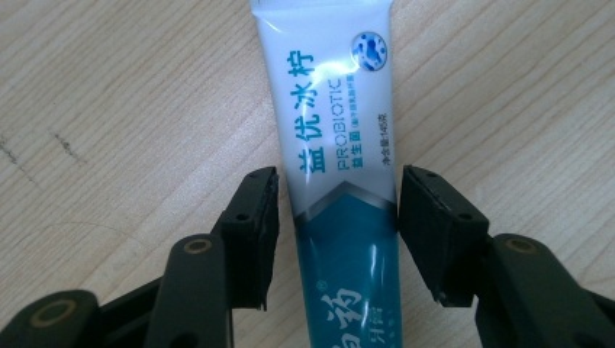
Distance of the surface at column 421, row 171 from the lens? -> 87 mm.
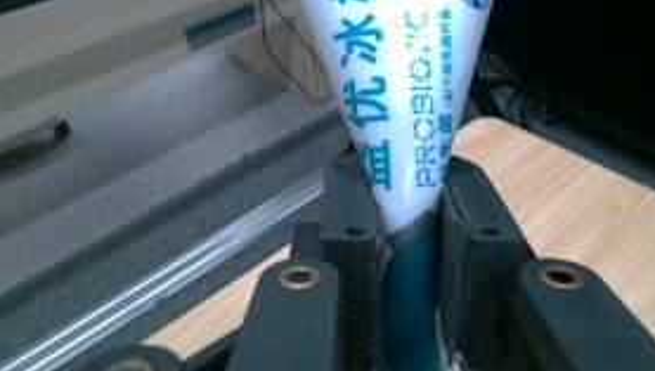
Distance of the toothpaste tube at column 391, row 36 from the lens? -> 83 mm.
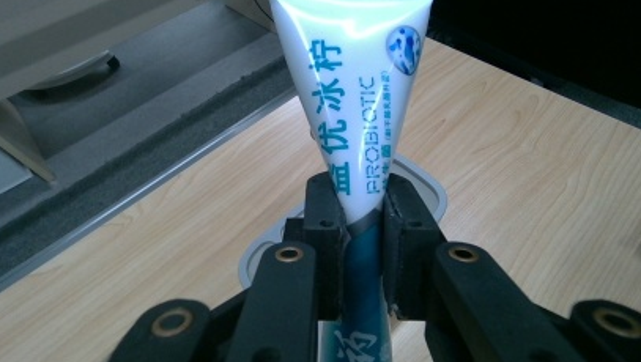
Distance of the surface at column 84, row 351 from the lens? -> 309 mm.
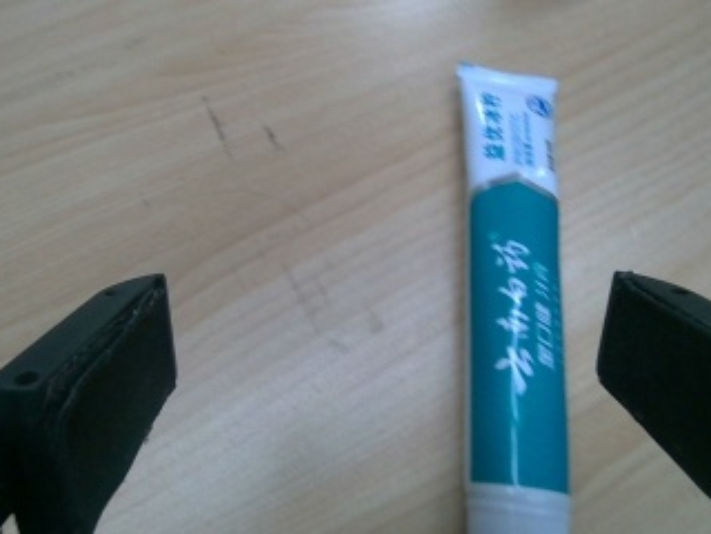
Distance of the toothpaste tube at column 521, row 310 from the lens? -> 159 mm.
